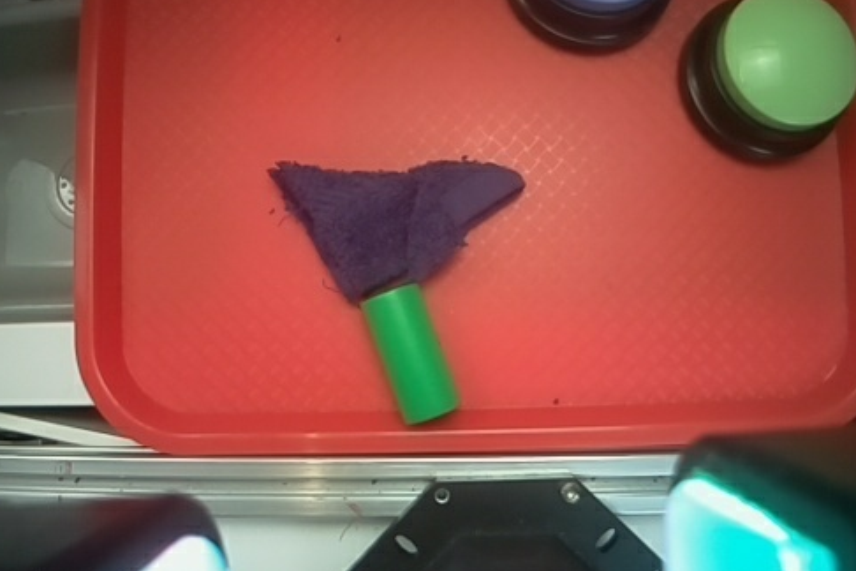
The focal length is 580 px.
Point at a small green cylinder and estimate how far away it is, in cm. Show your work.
Location: (409, 356)
Opposite edges: (388, 291), (434, 418)
Size in pixels = sqrt((434 - 388)^2 + (418 - 291)^2) = 135 px
Real size: about 6.1 cm
Distance from the camera = focal length * real size / size in pixels = 580 * 6.1 / 135 = 26.2 cm
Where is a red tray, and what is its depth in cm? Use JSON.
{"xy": [694, 332], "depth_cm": 29.0}
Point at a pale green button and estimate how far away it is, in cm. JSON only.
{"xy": [779, 59], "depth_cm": 26.5}
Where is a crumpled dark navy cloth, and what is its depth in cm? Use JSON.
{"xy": [395, 217], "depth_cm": 27.1}
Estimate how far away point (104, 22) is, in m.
0.280
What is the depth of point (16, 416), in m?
0.290
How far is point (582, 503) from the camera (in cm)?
26.3
